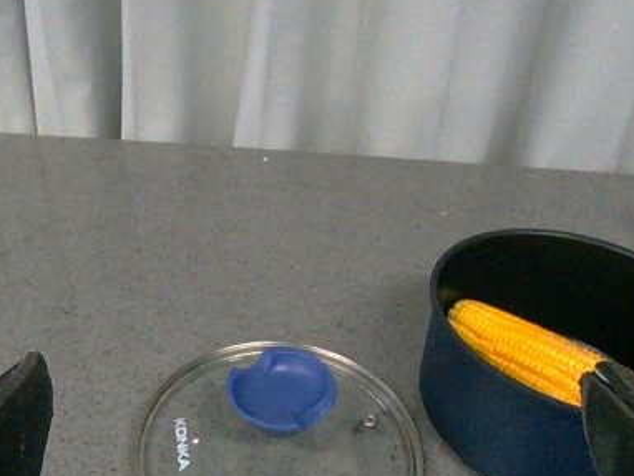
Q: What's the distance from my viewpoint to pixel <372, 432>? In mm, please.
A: I'd say 406 mm.
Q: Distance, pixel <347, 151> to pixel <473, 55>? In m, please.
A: ~0.168 m
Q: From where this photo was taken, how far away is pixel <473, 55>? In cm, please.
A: 69.1 cm.
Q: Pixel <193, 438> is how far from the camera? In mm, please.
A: Depth: 389 mm.
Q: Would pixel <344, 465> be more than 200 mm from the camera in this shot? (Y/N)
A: Y.
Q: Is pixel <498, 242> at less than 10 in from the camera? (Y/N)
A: N.
